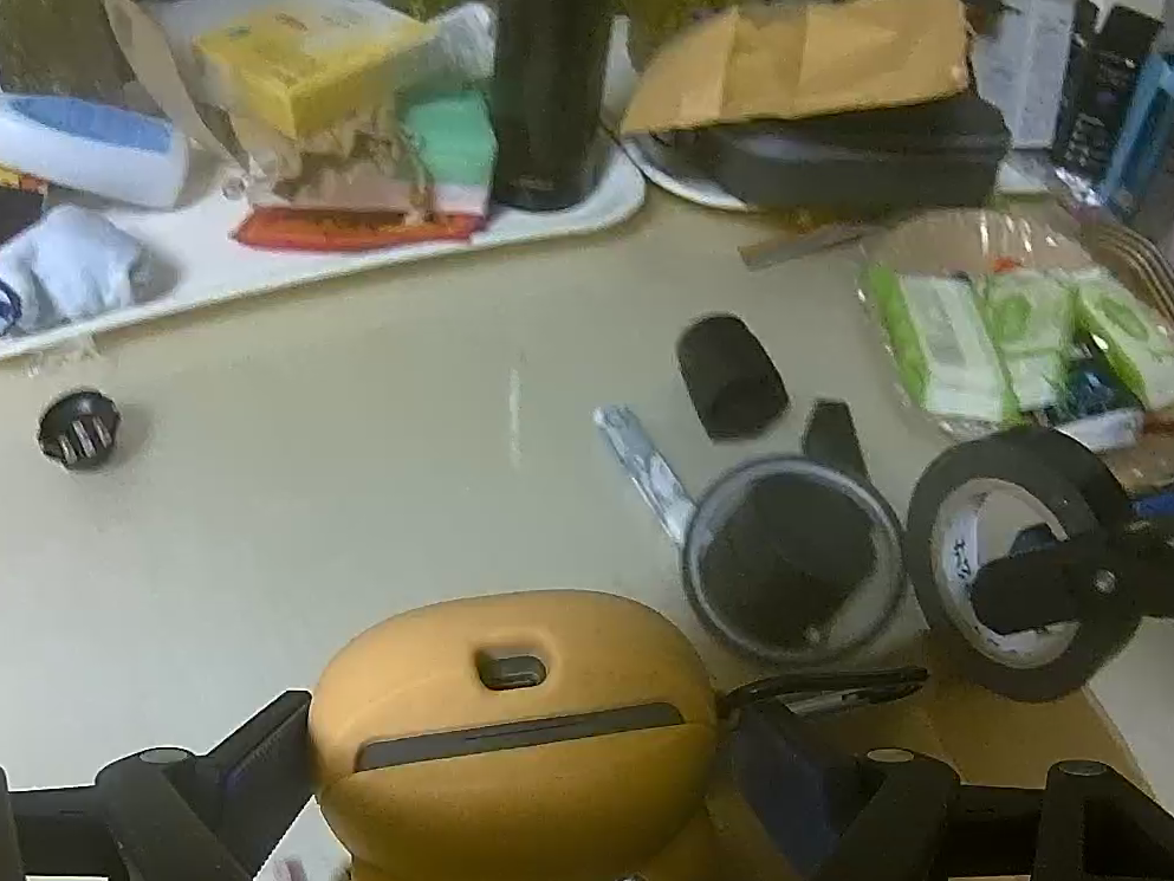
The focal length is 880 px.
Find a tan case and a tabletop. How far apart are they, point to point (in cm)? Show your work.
Tan case: pixel (512, 760), depth ≈ 12.6 cm
Tabletop: pixel (324, 479), depth ≈ 37.7 cm
Gap in the image plane ≈ 10.1 cm
Depth gap = 37.7 − 12.6 = 25.1 cm
Straight-line distance = √(gap in the image plane² + depth gap²) = √(10.1² + 25.1²) = 27.1 cm
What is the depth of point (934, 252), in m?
0.488
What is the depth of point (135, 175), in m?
0.455
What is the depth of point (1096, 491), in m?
0.177
